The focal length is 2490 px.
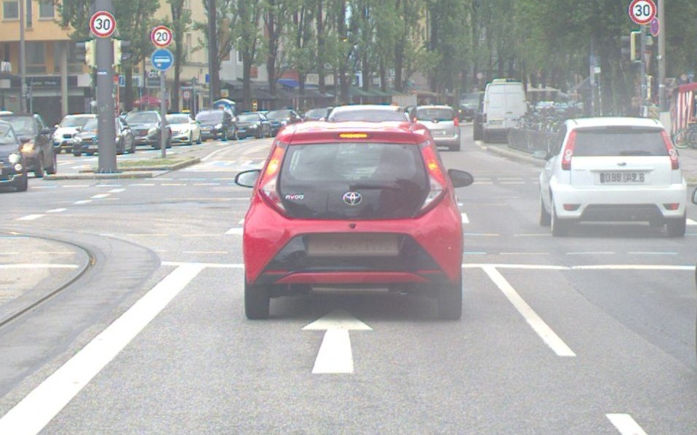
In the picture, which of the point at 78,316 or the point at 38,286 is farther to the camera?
the point at 38,286

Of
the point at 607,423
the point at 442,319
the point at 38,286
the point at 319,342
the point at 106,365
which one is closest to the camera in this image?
the point at 607,423

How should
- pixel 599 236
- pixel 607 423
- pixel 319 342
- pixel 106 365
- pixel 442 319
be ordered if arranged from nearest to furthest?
pixel 607 423 < pixel 106 365 < pixel 319 342 < pixel 442 319 < pixel 599 236

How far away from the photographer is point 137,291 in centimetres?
2070

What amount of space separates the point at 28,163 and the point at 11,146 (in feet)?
1.74

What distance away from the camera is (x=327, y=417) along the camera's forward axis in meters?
12.4

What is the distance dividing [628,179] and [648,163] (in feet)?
1.04

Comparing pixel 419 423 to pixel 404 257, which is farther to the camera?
pixel 404 257

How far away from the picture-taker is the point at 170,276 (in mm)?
22484

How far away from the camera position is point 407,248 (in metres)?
17.5

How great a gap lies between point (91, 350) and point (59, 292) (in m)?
5.23

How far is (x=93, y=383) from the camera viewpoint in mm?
13909

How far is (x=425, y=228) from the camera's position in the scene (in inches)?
687

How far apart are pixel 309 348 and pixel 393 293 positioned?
1.83 metres

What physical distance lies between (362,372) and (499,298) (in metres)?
5.85

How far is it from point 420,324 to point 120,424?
6.07 m

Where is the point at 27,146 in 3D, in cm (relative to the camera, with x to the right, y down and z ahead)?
(-656, -143, 5100)

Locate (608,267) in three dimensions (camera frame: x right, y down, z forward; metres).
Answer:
(2.57, 0.49, 24.64)

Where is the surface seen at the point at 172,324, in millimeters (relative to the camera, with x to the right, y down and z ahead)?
(-1254, 761, 17798)

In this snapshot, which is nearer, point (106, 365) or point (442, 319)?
point (106, 365)

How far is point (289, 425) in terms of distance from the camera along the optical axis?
472 inches

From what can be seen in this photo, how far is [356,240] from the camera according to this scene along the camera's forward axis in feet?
57.3

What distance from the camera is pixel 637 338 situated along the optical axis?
16963mm
